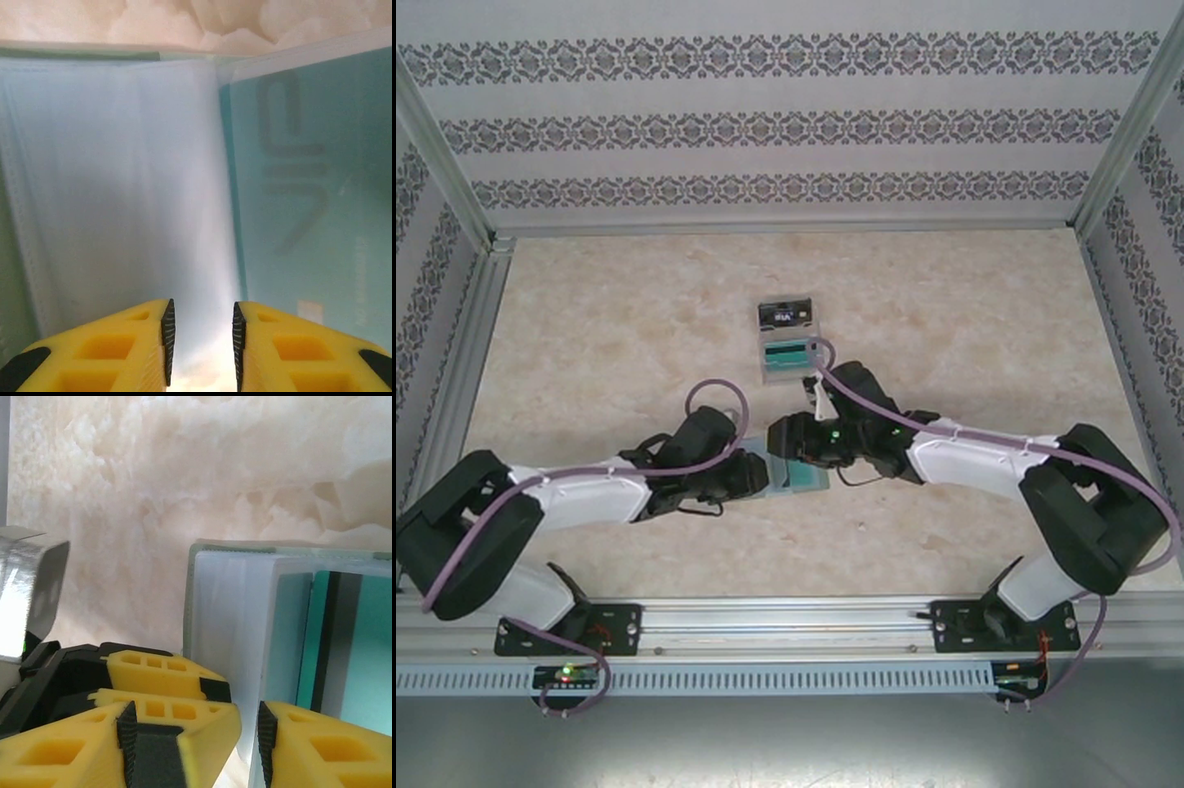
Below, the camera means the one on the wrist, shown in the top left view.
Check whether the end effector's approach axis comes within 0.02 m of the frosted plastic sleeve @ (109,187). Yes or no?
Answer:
no
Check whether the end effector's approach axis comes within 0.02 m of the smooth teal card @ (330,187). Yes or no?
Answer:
no
